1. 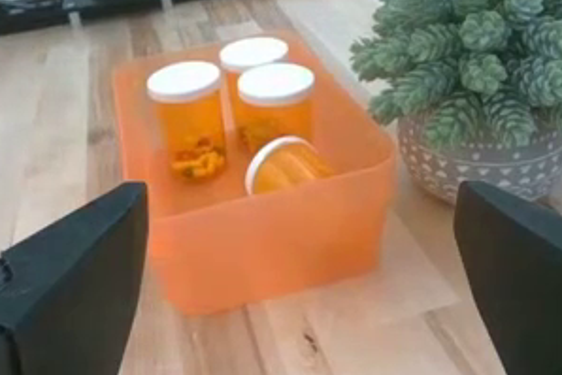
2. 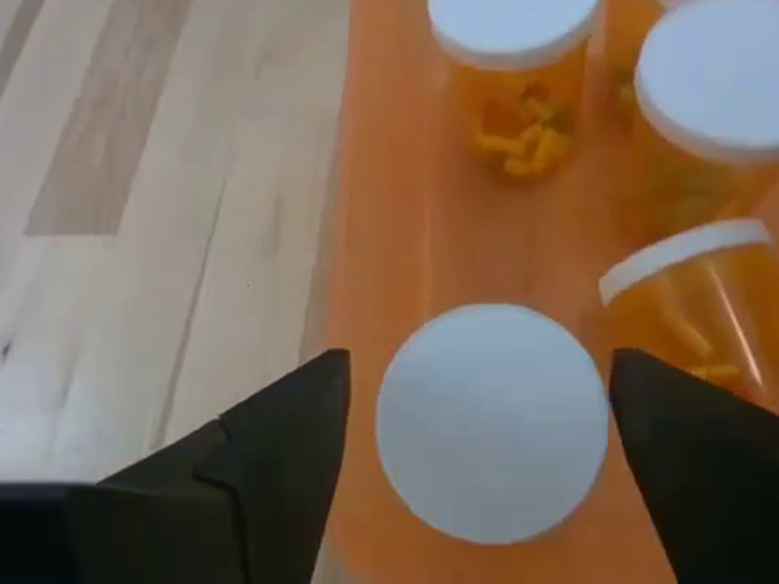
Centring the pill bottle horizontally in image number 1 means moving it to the right.
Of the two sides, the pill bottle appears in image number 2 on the right.
